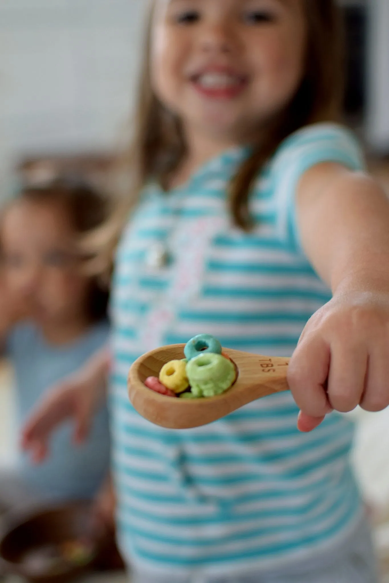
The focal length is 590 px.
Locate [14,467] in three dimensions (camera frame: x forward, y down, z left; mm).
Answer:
(900, 269, 274)

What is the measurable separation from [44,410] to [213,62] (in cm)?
39

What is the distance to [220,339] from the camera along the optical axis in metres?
0.44

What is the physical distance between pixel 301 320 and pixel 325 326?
0.77ft

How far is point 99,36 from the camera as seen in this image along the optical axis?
1.86 metres

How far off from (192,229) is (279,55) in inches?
5.9

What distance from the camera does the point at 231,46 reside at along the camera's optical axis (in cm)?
46

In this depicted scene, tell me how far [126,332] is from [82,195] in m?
0.41

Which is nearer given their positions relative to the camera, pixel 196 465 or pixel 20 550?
pixel 196 465

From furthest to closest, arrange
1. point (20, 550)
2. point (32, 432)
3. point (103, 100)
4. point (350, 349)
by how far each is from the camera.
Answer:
point (103, 100), point (20, 550), point (32, 432), point (350, 349)

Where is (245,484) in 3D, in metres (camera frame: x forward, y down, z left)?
(0.46, 0.15, -0.04)

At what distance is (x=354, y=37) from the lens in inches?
71.0

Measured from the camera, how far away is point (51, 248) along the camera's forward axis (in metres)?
0.84

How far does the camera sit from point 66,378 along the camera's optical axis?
2.88 ft

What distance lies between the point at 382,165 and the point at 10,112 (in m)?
1.16

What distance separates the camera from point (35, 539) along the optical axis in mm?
811

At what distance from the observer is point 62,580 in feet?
2.35

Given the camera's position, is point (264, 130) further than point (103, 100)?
No

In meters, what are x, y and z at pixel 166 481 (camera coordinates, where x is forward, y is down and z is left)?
(0.48, 0.15, 0.02)

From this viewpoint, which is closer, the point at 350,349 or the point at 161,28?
the point at 350,349

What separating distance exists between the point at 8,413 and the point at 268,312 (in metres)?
0.80

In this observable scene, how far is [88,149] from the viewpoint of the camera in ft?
6.35

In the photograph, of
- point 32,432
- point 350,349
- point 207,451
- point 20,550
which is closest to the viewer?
point 350,349
